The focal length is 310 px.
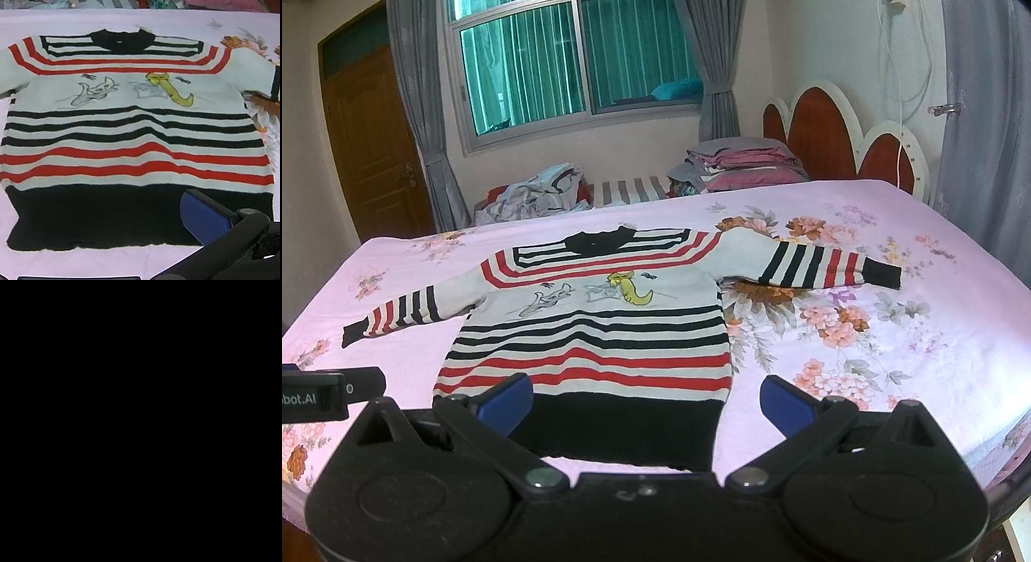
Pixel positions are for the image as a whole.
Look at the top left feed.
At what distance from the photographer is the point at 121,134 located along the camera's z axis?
471 mm

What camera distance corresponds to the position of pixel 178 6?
1329 mm

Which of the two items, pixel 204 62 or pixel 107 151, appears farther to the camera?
pixel 204 62

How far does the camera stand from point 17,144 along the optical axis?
43.2 cm

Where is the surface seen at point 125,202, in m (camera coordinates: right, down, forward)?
(-0.016, 0.078, 0.383)

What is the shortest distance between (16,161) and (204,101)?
13.44 inches

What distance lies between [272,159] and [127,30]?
47.0 cm

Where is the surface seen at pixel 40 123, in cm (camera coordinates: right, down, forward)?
(-15.5, -2.5, 47.0)

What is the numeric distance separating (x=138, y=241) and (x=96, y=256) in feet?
0.168

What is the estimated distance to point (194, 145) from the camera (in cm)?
47.9

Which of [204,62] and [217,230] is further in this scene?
[204,62]

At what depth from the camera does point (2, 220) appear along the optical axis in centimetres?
34.0

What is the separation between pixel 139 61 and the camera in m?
0.640

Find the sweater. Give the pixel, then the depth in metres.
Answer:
(133, 132), 0.473 metres

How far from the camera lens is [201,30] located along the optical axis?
80.5 cm

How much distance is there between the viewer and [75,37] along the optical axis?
69.4cm

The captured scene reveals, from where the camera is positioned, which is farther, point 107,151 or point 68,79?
point 68,79

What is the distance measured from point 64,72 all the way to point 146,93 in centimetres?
16.7
